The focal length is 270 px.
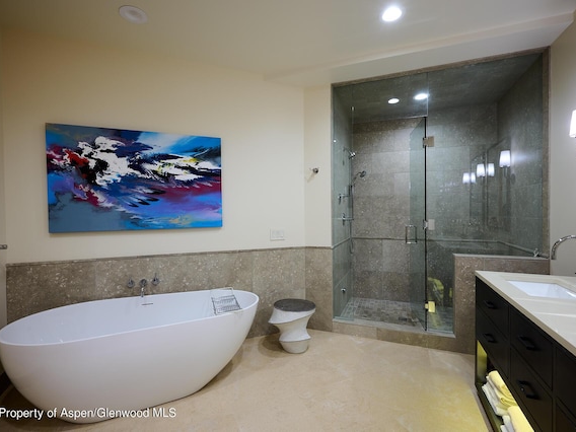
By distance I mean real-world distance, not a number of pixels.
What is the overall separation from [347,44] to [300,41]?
0.41m

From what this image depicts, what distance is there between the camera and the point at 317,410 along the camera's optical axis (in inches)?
71.8

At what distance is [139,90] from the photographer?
2423 mm

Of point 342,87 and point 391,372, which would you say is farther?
point 342,87

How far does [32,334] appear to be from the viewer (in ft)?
6.06

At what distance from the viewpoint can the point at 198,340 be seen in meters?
1.83

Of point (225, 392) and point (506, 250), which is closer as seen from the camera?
point (225, 392)

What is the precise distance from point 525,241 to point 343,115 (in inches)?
91.5

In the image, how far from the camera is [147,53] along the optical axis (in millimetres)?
2440

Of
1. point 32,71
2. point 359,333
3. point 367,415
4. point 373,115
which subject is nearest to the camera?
point 367,415

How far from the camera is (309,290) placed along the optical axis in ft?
9.91

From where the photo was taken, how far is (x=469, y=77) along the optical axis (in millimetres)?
2776

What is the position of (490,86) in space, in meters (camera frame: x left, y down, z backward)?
(-2.16, -1.38, -2.89)

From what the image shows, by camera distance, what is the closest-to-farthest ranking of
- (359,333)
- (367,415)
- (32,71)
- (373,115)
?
(367,415) → (32,71) → (359,333) → (373,115)

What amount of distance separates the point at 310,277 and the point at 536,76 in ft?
9.39

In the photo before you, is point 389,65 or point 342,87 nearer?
point 389,65

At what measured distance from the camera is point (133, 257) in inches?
94.7

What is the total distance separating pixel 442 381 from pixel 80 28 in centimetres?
400

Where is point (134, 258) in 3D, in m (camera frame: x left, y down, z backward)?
(1.41, 0.38, -2.40)

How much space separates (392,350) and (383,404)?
2.64 feet

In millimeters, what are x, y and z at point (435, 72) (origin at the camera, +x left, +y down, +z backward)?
(-1483, -1447, -2716)

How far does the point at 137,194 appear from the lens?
2402 mm

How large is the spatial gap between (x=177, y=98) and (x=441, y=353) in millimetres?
3510
